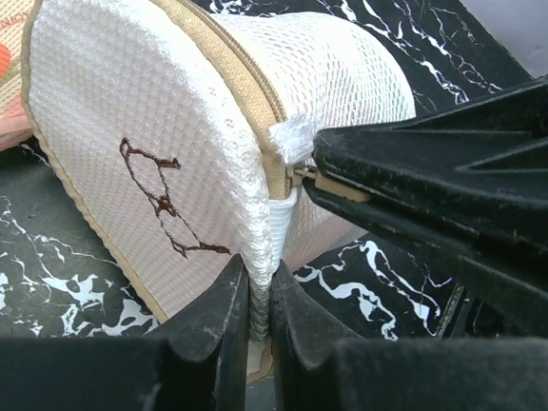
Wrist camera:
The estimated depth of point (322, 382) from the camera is 3.7 centimeters.
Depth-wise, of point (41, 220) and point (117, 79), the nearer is point (117, 79).
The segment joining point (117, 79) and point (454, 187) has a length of 10.5 centimeters.
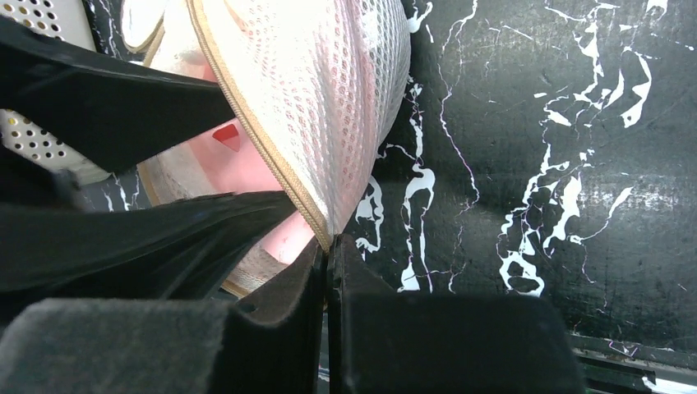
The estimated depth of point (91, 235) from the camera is 9.2 centimeters.
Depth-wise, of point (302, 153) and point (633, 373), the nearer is point (302, 153).
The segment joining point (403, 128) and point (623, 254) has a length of 14.7 centimeters.
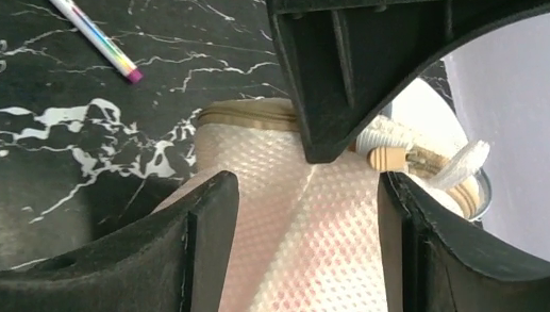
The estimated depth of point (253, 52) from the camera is 42.2 centimeters.
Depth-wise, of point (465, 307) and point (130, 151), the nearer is point (465, 307).
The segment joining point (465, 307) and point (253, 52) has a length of 38.3 centimeters.
